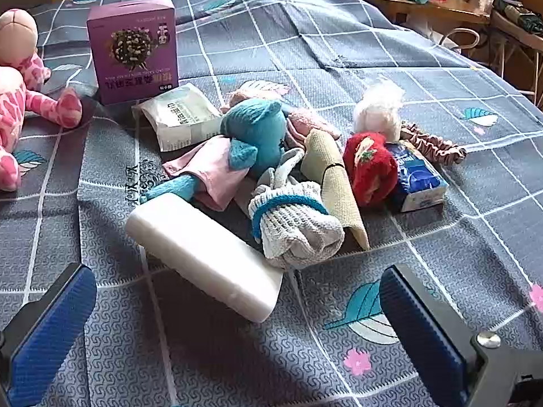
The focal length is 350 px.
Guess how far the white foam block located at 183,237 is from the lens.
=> 19.0 cm.
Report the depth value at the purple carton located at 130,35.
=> 36.1 cm.
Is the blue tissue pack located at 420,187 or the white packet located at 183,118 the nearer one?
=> The blue tissue pack.
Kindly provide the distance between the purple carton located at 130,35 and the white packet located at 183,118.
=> 11.8 cm.
